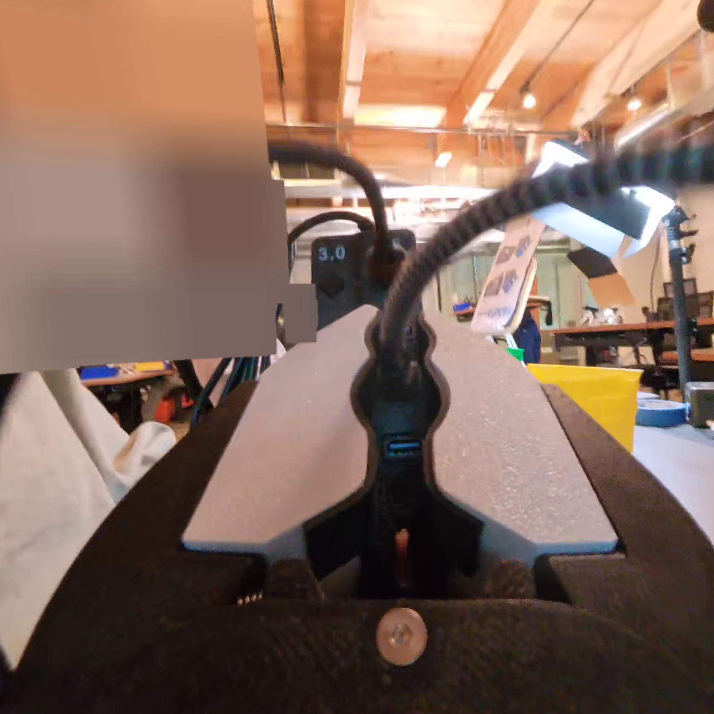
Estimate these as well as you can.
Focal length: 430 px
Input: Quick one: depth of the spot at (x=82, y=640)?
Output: 5.8 cm.
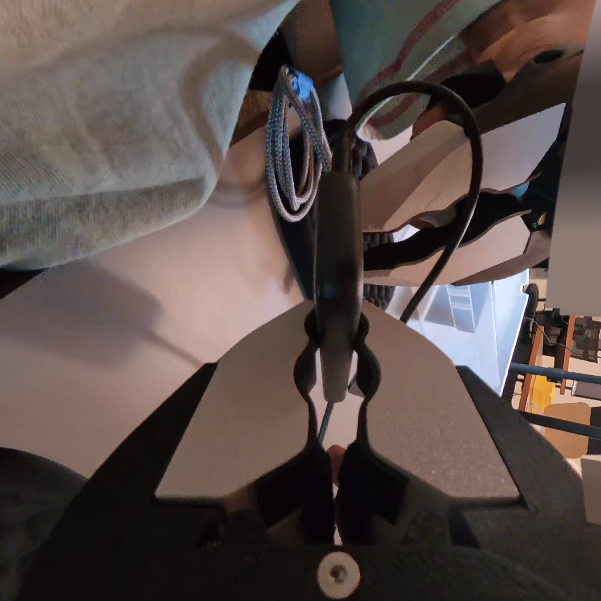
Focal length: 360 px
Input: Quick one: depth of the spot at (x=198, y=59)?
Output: 15.5 cm.
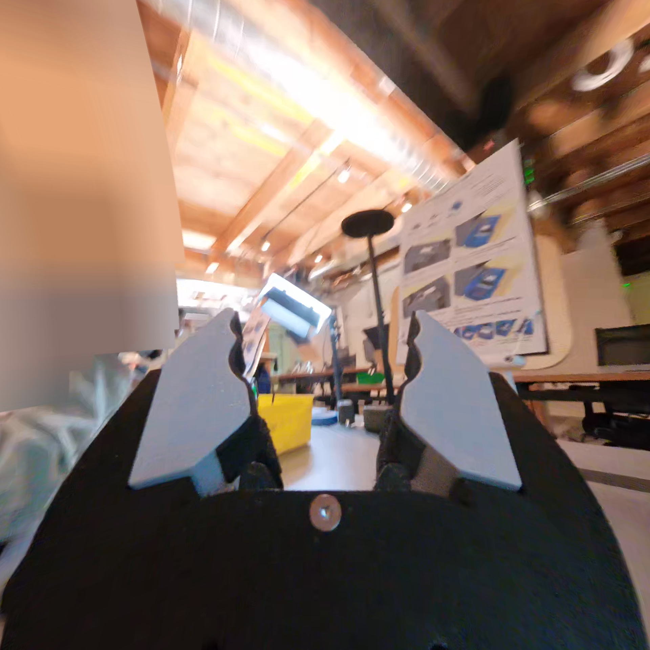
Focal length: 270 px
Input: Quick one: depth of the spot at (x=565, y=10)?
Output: 210.2 cm.
